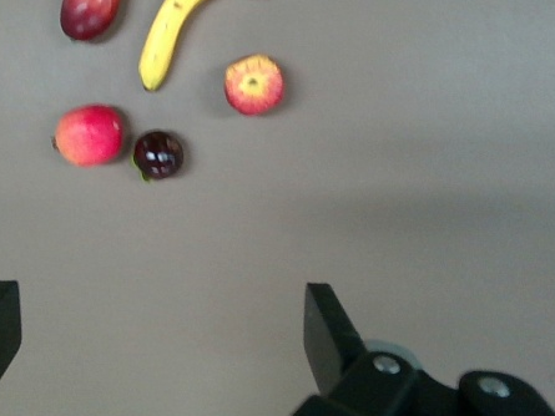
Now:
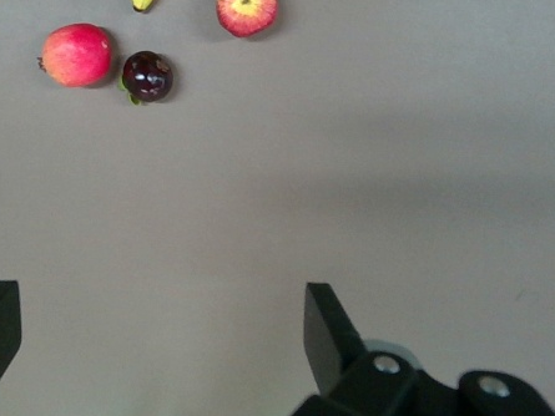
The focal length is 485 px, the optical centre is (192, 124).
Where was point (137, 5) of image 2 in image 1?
[147, 85]
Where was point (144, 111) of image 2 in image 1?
[154, 187]
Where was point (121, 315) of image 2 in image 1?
[135, 396]
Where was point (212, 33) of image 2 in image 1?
[221, 110]
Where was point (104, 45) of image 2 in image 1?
[115, 125]
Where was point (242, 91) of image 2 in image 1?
[252, 166]
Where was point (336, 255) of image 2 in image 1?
hidden
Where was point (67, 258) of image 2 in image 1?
[81, 336]
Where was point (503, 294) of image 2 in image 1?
[535, 374]
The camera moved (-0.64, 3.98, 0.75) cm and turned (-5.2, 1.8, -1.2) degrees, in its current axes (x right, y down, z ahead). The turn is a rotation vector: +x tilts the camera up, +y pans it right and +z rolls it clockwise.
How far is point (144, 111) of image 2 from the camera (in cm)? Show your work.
Same point in image 1: (154, 187)
Lens distortion: small
With the camera's turn undone = (154, 187) rotated by (5.2, -1.8, 1.2) degrees = (138, 142)
Disparity in y = 142 - 111 = 31 px
Pixels from centre = 142 - 124 = 18 px
Depth = (focal length * move down - pixels from centre * move ahead) / disparity = (485 * 3.98 - 18 * 0.75) / 31 = (1930.3 - 13.5) / 31 = 1916.8 / 31 = 61.8 cm
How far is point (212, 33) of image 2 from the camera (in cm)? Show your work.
Same point in image 1: (221, 110)
Lens distortion: small
With the camera's turn undone = (221, 110) rotated by (5.2, -1.8, 1.2) degrees = (207, 66)
Disparity in y = 66 - 33 = 33 px
Pixels from centre = 66 - 124 = -58 px
Depth = (focal length * move down - pixels from centre * move ahead) / disparity = (485 * 3.98 - (-58) * 0.75) / 33 = (1930.3 - (-43.5)) / 33 = 1973.8 / 33 = 59.8 cm
